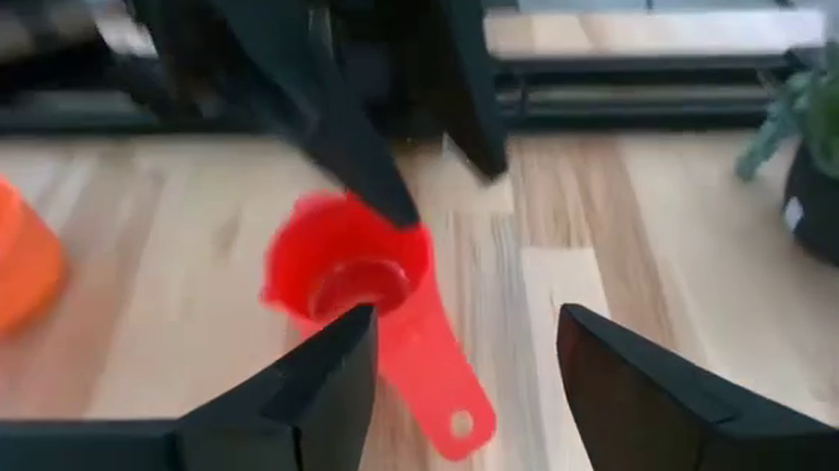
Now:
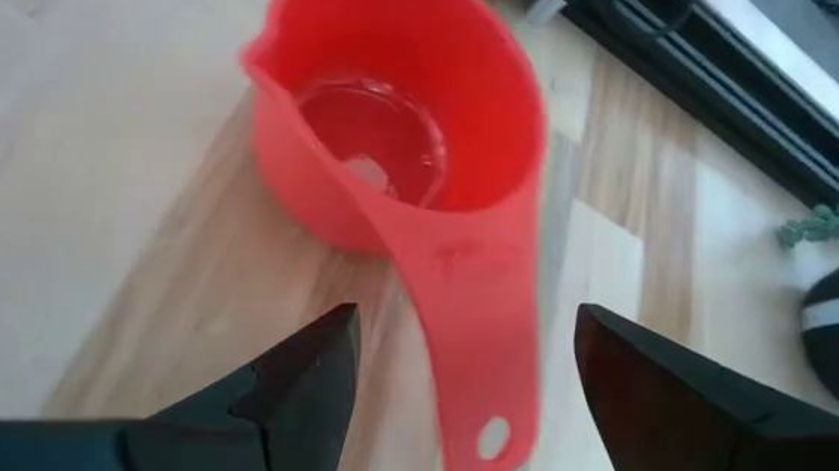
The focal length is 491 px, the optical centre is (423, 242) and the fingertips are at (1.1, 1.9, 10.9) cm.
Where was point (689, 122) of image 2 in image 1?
[608, 138]
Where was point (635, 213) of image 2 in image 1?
[578, 232]
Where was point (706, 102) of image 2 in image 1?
[611, 120]
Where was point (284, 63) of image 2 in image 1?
[285, 289]
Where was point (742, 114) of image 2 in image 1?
[644, 114]
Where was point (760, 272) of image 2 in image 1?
[726, 210]
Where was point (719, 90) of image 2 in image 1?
[610, 111]
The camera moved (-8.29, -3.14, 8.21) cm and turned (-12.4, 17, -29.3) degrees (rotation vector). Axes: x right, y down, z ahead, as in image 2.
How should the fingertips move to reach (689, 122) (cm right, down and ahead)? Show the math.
Match in image 1: (608, 138)
Lens distortion: small
With the camera's turn undone = (608, 138) rotated by (12.4, -17, 29.3) degrees = (517, 105)
Shift in x = 517 − 689 = -172 px
Pixels from centre = 517 − 423 = 94 px
Depth = (focal length × move right − pixels from centre × move ahead) / shift = (491 × (-8.29) − 94 × 8.21) / (-172) = (-4070.39 − 771.74) / (-172) = -4842.13 / (-172) = 28.2 cm
Right of the camera ≈ 15.5 cm
Down from the camera ≈ -6.9 cm
From the fingertips = (right, down, depth) − fingertips = (15.5, -6.9, 28.2) − (1.1, 1.9, 10.9) = (14.4, -8.8, 17.3) cm
Would closing now pinch that exact spot? no
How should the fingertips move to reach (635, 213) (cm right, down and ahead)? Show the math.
Match in image 1: (578, 232)
Lens distortion: small
With the camera's turn undone = (578, 232) rotated by (12.4, -17, 29.3) degrees = (446, 170)
Shift in x = 446 − 635 = -189 px
Pixels from centre = 446 − 423 = 23 px
Depth = (focal length × move right − pixels from centre × move ahead) / shift = (491 × (-8.29) − 23 × 8.21) / (-189) = (-4070.39 − 188.83) / (-189) = -4259.22 / (-189) = 22.5 cm
Right of the camera = (x − centre x) × depth / focal length = (635 − 423) × 22.5 / 491 = 9.7 cm
Down from the camera = (y − centre y) × depth / focal length = (213 − 242) × 22.5 / 491 = -1.3 cm
From the fingertips = (right, down, depth) − fingertips = (9.7, -1.3, 22.5) − (1.1, 1.9, 10.9) = (8.6, -3.2, 11.6) cm
Would closing now pinch that exact spot? no
